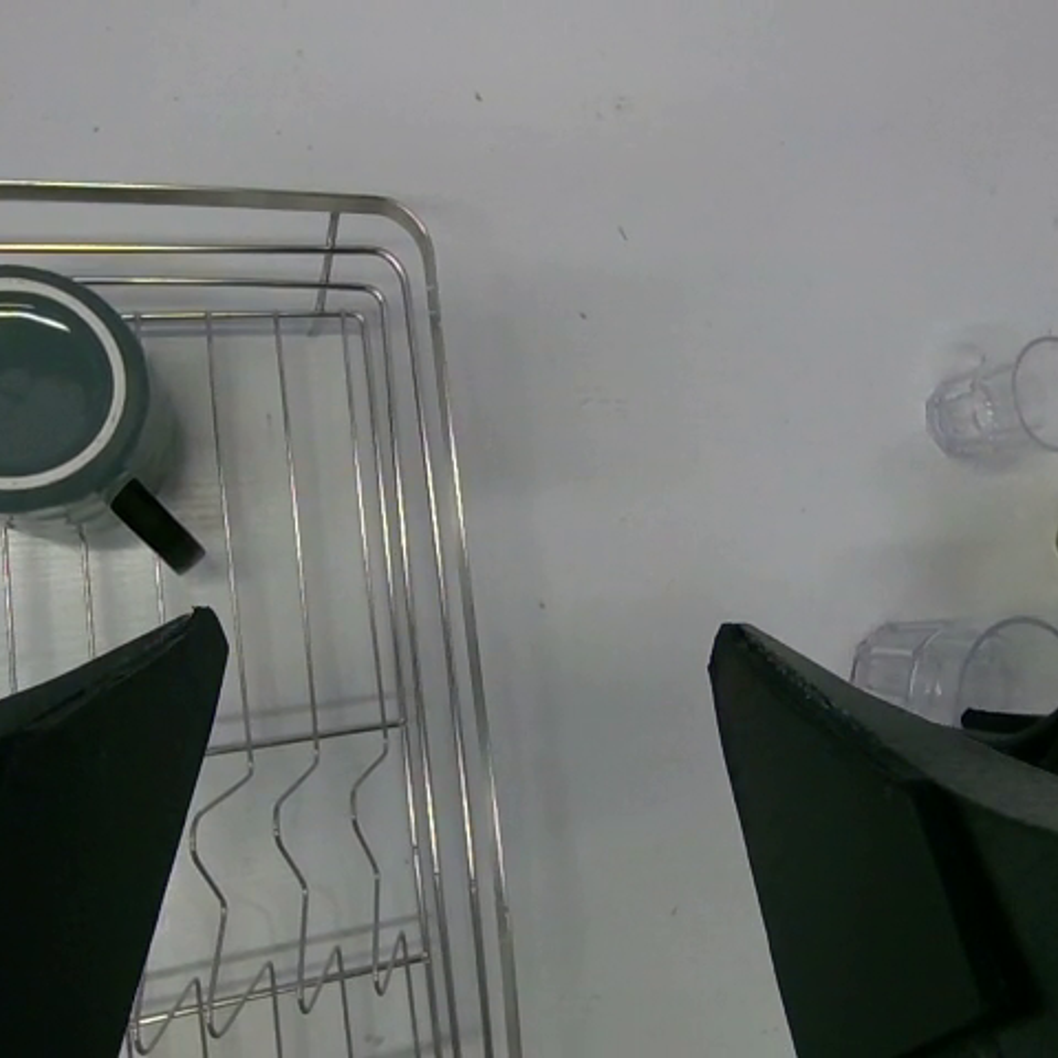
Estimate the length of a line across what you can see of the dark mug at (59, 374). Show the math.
Physical span ≈ 8.4 cm
Endpoints: (18, 527), (84, 287)
Span in pixels = √((84 - 18)² + (527 - 287)²) = 249 px
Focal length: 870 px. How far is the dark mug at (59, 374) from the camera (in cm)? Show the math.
Depth = focal length · physical span / span in pixels = 870 · 8.4 / 249 = 29.3 cm
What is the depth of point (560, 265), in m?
0.462
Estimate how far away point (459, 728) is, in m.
0.427
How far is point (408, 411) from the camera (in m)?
0.433
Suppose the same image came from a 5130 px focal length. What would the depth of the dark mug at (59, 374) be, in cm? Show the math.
Depth = focal length · physical span / span in pixels = 5130 · 8.4 / 249 = 173.1 cm
